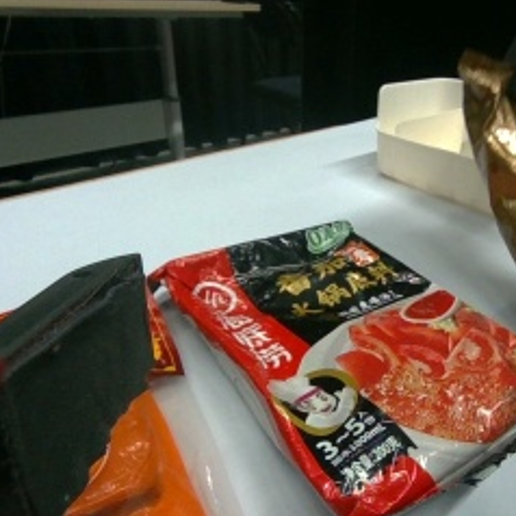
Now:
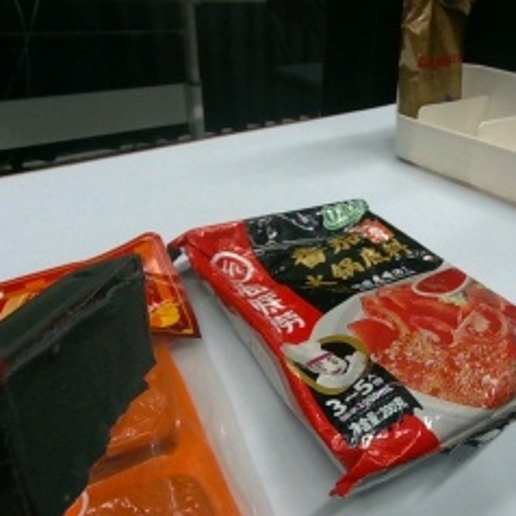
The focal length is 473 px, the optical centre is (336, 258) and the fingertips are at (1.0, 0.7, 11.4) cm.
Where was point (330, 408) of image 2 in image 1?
[321, 451]
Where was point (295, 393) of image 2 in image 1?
[284, 435]
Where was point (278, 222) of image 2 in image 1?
[261, 248]
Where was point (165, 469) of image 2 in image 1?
out of view
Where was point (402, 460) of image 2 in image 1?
[398, 506]
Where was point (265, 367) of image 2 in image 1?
[252, 406]
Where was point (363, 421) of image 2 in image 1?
[355, 465]
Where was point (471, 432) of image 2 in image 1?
[467, 470]
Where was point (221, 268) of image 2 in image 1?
[203, 299]
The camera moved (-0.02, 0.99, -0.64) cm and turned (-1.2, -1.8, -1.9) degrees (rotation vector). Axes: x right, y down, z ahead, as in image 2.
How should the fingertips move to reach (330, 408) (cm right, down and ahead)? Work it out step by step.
In image 1: (321, 451)
Lens distortion: small
Corrected for the turn = (321, 451) rotated by (1.2, 1.8, 1.9) degrees = (330, 439)
Parallax in y = 439 - 408 = 31 px
Pixels from centre = 439 - 258 = 181 px
Depth = (focal length * move down - pixels from centre * move ahead) / parallax = (473 * 0.99 - 181 * (-0.64)) / 31 = (468.27 - (-115.84)) / 31 = 584.11 / 31 = 18.8 cm
Right of the camera = (x - centre x) * depth / focal length = (330 - 336) * 18.8 / 473 = -0.2 cm
Down from the camera = (y - centre y) * depth / focal length = (408 - 258) * 18.8 / 473 = 6.0 cm
Offset = (right, down, depth) - fingertips = (-0.2, 6.0, 18.8) - (1.0, 0.7, 11.4) = (-1.2, 5.3, 7.4) cm
Between the fingers? no
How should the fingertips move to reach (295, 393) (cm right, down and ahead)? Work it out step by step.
In image 1: (284, 435)
Lens distortion: small
Corrected for the turn = (284, 435) rotated by (1.2, 1.8, 1.9) degrees = (294, 422)
Parallax in y = 422 - 393 = 29 px
Pixels from centre = 422 - 258 = 164 px
Depth = (focal length * move down - pixels from centre * move ahead) / parallax = (473 * 0.99 - 164 * (-0.64)) / 29 = (468.27 - (-104.96)) / 29 = 573.23 / 29 = 19.8 cm
Right of the camera = (x - centre x) * depth / focal length = (295 - 336) * 19.8 / 473 = -1.7 cm
Down from the camera = (y - centre y) * depth / focal length = (393 - 258) * 19.8 / 473 = 5.7 cm
Offset = (right, down, depth) - fingertips = (-1.7, 5.7, 19.8) - (1.0, 0.7, 11.4) = (-2.7, 5.0, 8.4) cm
Between the fingers? no
